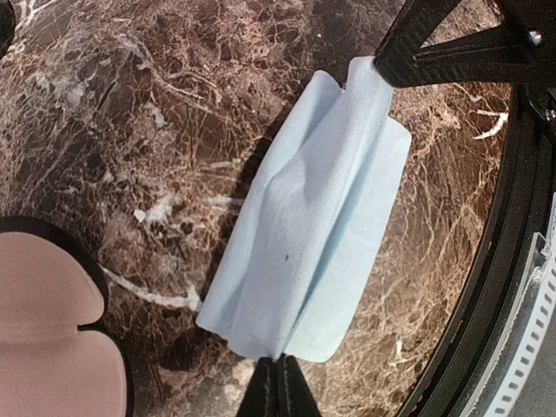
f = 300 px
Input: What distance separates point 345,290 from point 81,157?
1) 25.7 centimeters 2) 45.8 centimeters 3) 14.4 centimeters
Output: 3) 14.4 centimeters
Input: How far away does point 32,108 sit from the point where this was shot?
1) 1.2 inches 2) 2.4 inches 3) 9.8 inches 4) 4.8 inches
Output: 4) 4.8 inches
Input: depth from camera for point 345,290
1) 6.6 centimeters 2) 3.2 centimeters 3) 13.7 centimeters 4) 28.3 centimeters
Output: 3) 13.7 centimeters
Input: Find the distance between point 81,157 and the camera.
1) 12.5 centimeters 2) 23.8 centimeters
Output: 1) 12.5 centimeters
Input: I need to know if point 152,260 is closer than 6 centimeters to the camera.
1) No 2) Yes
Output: 1) No
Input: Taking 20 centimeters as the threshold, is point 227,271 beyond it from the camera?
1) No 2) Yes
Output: 1) No
